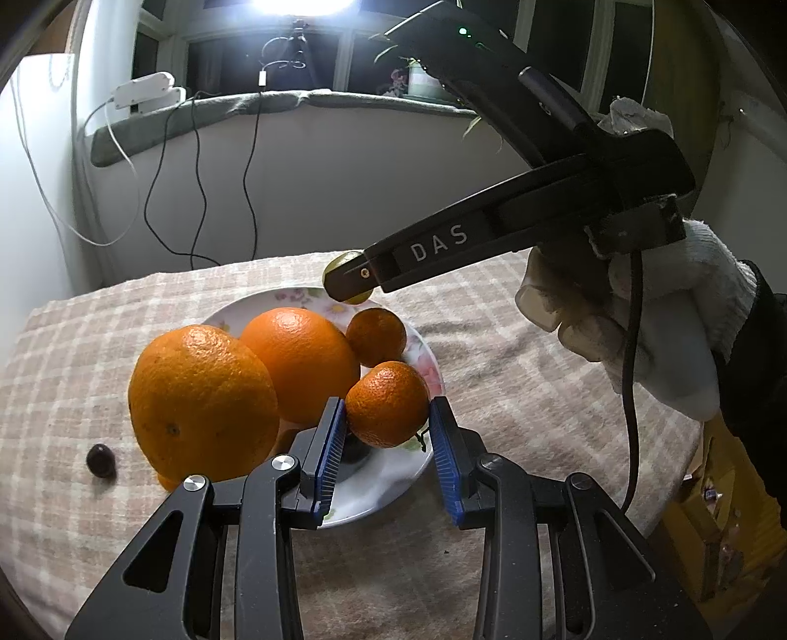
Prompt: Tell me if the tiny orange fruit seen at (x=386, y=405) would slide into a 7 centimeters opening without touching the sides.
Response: Yes

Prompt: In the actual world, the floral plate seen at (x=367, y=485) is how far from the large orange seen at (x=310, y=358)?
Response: 7.1 centimeters

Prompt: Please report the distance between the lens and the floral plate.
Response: 13.9 centimeters

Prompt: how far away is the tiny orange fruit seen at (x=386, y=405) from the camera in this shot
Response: 11.0 centimeters

